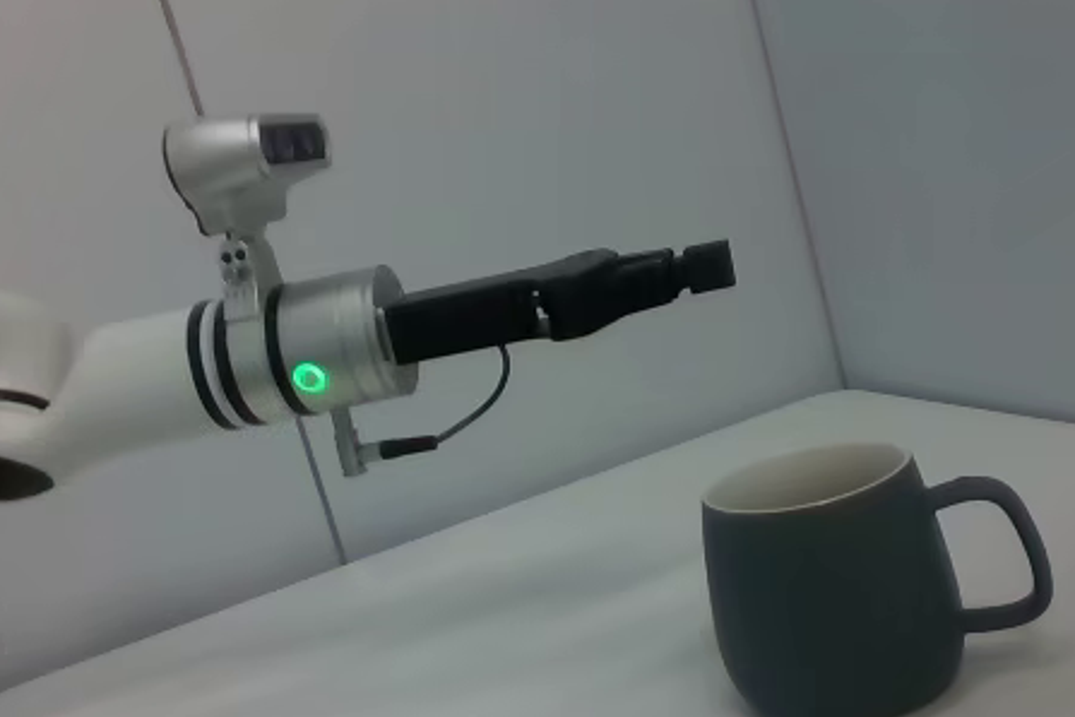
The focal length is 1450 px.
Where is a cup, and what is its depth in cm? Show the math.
Position in the image: (842, 617)
Edge pixels: (857, 446), (901, 712)
Size in pixels = √((901 − 857)² + (712 − 446)²) = 270 px
Actual size ≈ 10.4 cm
Distance from the camera = focal length × actual size ÷ size in pixels = 1450 × 10.4 ÷ 270 = 55.9 cm
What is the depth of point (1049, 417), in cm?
83.7
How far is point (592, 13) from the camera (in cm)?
94.4
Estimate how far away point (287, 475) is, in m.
0.907
